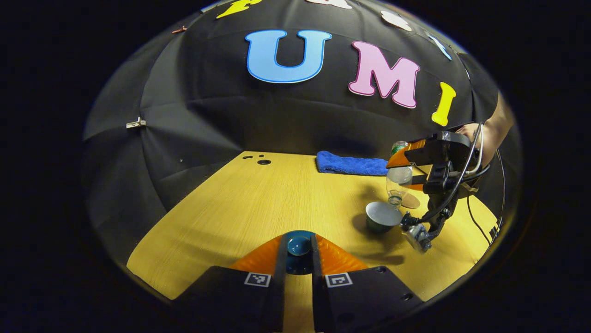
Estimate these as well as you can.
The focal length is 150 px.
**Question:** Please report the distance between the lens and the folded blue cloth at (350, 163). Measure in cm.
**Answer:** 57.3 cm.

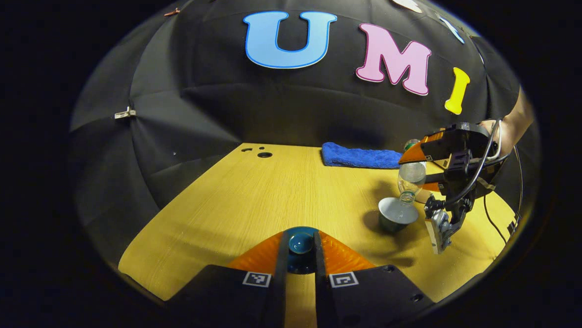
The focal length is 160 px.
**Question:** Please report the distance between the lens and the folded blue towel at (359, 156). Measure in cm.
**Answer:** 55.5 cm.

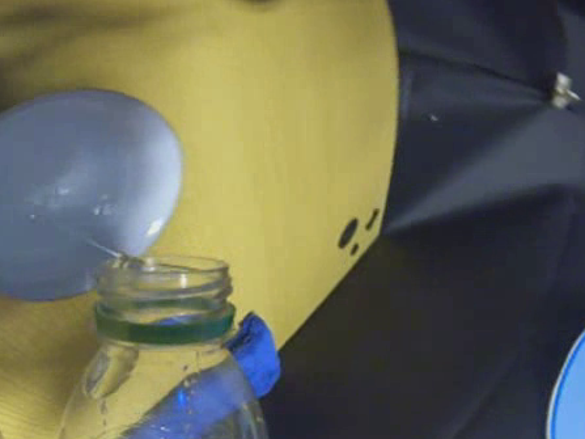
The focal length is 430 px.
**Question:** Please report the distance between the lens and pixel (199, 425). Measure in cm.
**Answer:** 9.0 cm.

